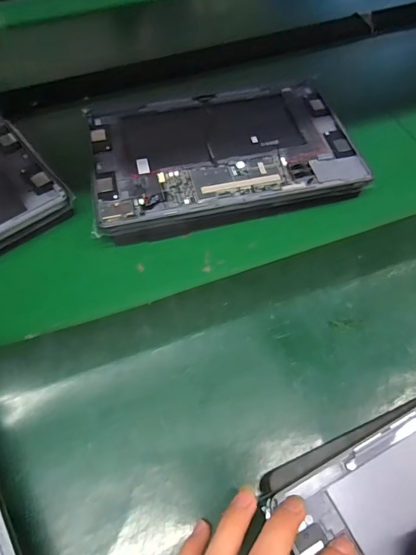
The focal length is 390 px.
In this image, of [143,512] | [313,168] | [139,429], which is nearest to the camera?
[143,512]

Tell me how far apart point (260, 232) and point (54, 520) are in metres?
0.27

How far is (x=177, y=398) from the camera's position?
0.28m

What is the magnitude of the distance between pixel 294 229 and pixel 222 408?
174 millimetres

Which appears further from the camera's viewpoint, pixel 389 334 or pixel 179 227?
pixel 179 227

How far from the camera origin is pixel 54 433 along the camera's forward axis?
0.27 metres

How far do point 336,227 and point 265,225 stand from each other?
64 millimetres

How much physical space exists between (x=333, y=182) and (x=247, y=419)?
0.751ft

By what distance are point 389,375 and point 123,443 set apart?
0.663ft

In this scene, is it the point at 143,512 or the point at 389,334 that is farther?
the point at 389,334

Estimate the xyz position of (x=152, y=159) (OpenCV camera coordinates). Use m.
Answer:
(-0.055, -0.115, 0.392)

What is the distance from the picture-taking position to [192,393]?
28.1 cm

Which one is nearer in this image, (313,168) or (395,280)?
(395,280)

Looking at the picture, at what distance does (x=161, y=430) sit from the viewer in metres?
0.27

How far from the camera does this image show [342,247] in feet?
1.14

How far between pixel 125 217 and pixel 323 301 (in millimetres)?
185

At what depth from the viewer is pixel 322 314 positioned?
31.8 cm

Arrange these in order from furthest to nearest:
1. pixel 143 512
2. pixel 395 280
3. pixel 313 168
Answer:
pixel 313 168 > pixel 395 280 > pixel 143 512

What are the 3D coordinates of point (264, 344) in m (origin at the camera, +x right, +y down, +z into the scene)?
(0.044, 0.052, 0.301)

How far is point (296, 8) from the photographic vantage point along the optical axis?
4.984 feet

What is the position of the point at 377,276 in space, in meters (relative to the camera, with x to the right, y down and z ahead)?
(0.145, -0.001, 0.335)

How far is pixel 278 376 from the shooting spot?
289mm

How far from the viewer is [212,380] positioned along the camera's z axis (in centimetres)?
28.6
